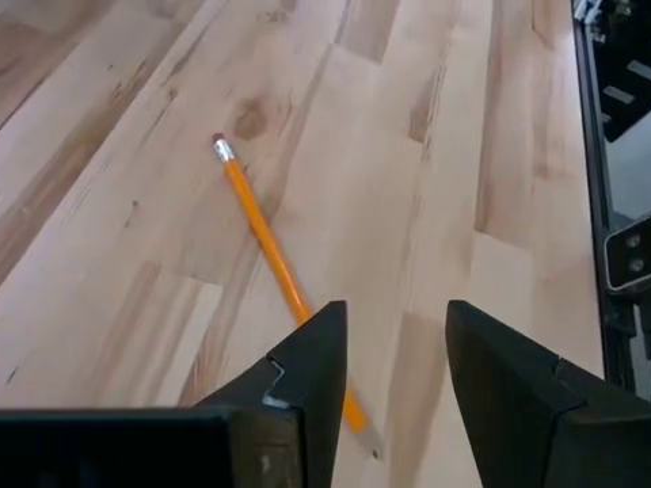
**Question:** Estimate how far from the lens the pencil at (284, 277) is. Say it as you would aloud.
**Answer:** Twenty-three centimetres.

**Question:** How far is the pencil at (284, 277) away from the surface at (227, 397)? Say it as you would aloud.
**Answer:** Seventeen centimetres.

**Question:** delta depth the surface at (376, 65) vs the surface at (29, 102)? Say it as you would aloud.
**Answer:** Eight centimetres.

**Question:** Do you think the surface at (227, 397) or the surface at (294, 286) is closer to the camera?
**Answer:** The surface at (227, 397).

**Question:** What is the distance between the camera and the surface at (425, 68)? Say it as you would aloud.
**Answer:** Thirty-four centimetres.

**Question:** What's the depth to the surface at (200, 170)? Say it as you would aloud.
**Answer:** Twenty-five centimetres.

